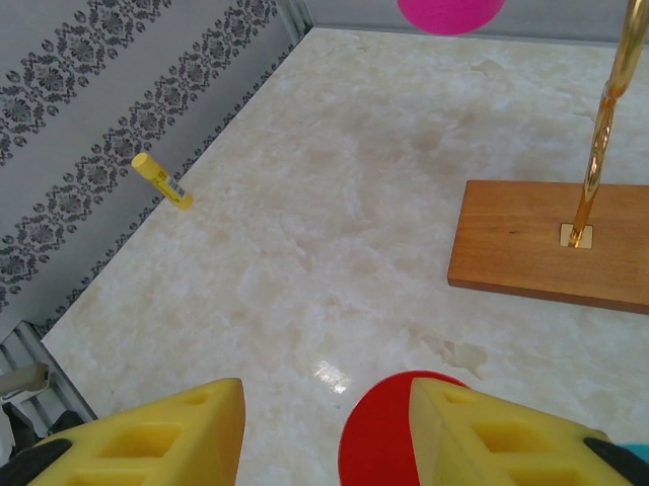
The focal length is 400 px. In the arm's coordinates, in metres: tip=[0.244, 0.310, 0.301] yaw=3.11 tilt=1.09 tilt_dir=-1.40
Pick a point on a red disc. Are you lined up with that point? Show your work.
Red disc: pixel (380, 440)
Going straight down, the gripper lands at: (456, 480)
Gap right in the picture ≈ -0.020 m
Gap up in the picture ≈ 0.009 m
Picture right, in the arm's axes = (cos(yaw), sin(yaw)) = (cos(3.11), sin(3.11)) = (-1.000, 0.032)
Picture up, in the arm's axes = (-sin(yaw), cos(yaw)) = (-0.032, -1.000)
Move = gap right × picture right + gap up × picture up = -0.020 × (-1.000, 0.032) + 0.009 × (-0.032, -1.000) = (0.020, -0.010) m
New position = tip + move = (0.244, 0.310) + (0.020, -0.010) = (0.264, 0.300) m
Distance to move = √(0.020² + (-0.010)²) = 0.022 m
Lined up (within 0.02 m)? 0.022 ≥ 0.02, so no
